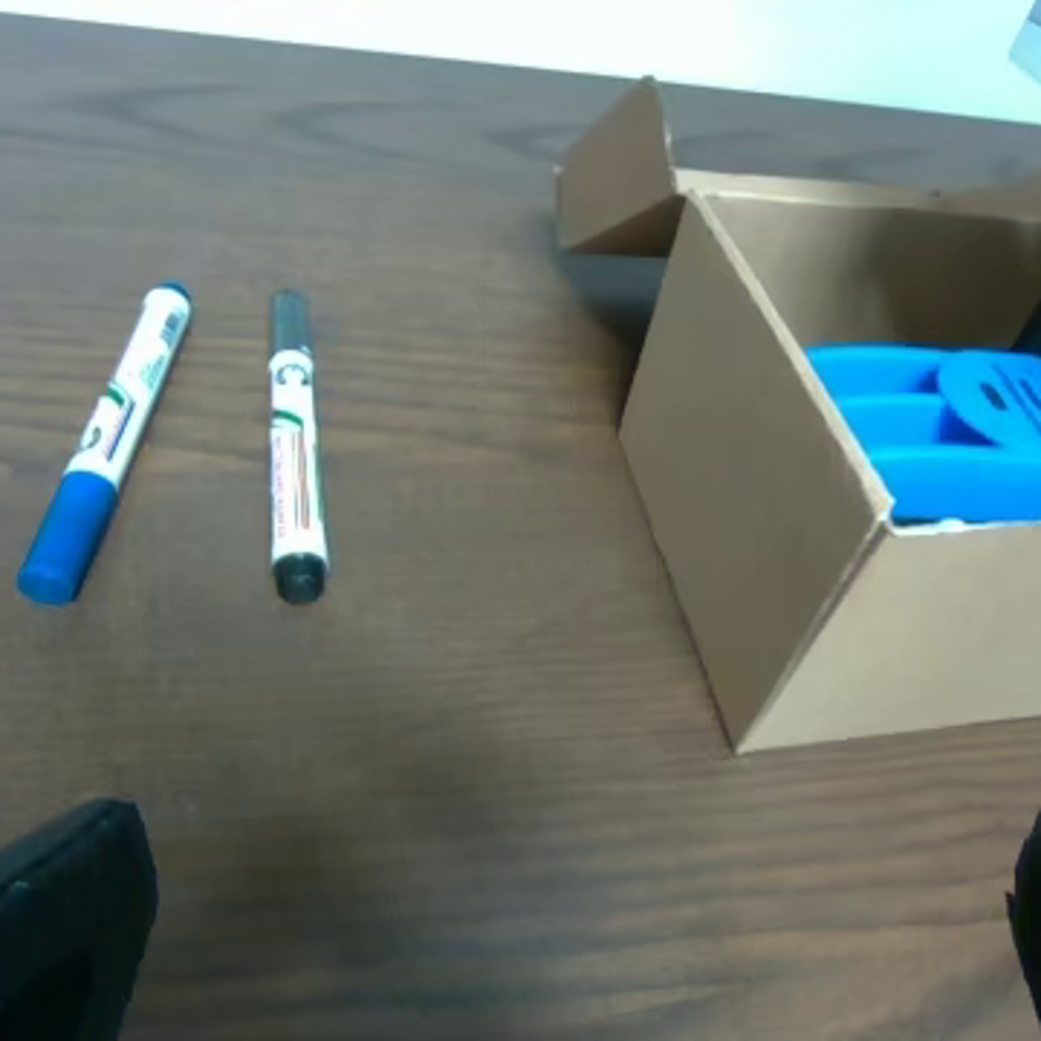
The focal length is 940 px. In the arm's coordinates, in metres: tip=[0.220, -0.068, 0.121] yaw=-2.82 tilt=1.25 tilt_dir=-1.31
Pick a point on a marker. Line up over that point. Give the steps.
Marker: pixel (53, 573)
Spot straight below the gripper: below the image
Error right in the image ~ -0.117 m
Error up in the image ~ 0.121 m
Image right, in the arm's axes = (cos(yaw), sin(yaw)) = (cos(-2.82), sin(-2.82)) = (-0.949, -0.316)
Image up, in the arm's axes = (-sin(yaw), cos(yaw)) = (0.316, -0.949)
Move = error right * image right + error up * image up = -0.117 * (-0.949, -0.316) + 0.121 * (0.316, -0.949) = (0.149, -0.078) m
Goal = tip + move = (0.220, -0.068) + (0.149, -0.078) = (0.369, -0.146) m
Distance to move = sqrt(0.149**2 + (-0.078)**2) = 0.168 m
Lined up already (within 0.02 m)? 0.168 >= 0.02, so no
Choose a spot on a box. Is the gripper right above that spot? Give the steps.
Box: pixel (880, 626)
Spot straight below the gripper: below the image
Error right in the image ~ 0.091 m
Error up in the image ~ 0.102 m
Image right, in the arm's axes = (cos(yaw), sin(yaw)) = (cos(-2.82), sin(-2.82)) = (-0.949, -0.316)
Image up, in the arm's axes = (-sin(yaw), cos(yaw)) = (0.316, -0.949)
Move = error right * image right + error up * image up = 0.091 * (-0.949, -0.316) + 0.102 * (0.316, -0.949) = (-0.054, -0.126) m
Goal = tip + move = (0.220, -0.068) + (-0.054, -0.126) = (0.166, -0.194) m
Distance to move = sqrt((-0.054)**2 + (-0.126)**2) = 0.137 m
Lined up (within 0.02 m)? 0.137 >= 0.02, so no
